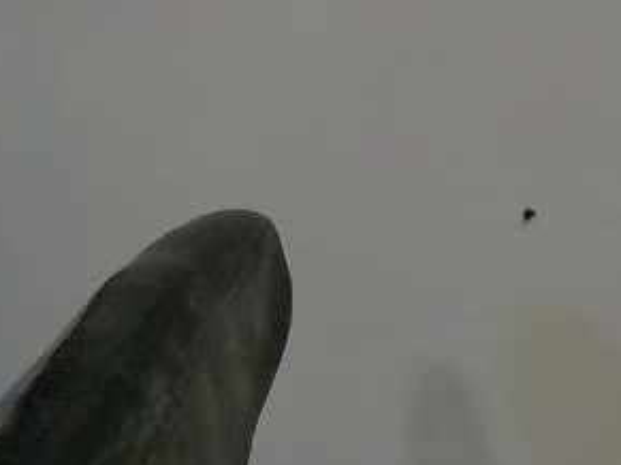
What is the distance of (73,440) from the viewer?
0.212 feet

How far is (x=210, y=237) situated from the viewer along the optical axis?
0.093 metres

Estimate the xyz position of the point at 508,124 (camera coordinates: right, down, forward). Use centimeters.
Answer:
(3.2, -1.7, 13.6)

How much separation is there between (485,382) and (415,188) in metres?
0.036

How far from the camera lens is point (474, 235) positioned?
0.138 metres

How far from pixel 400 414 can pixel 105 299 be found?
75 millimetres

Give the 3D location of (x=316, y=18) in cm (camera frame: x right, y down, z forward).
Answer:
(0.1, -4.5, 18.3)

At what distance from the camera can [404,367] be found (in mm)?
145

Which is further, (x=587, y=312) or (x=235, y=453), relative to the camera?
(x=587, y=312)

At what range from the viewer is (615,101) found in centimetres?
11.8

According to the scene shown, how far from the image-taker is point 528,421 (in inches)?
4.84

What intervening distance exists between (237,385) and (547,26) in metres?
0.079

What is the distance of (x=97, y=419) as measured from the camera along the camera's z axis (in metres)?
0.066

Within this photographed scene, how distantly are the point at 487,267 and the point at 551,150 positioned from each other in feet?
0.069

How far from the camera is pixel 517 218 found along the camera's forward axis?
0.132 m

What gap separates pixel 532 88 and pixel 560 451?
0.054 metres

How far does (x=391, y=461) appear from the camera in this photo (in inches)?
5.71

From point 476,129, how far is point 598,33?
0.090 ft

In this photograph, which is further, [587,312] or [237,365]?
[587,312]

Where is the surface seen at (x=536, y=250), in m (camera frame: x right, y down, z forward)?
(0.034, 0.003, 0.128)
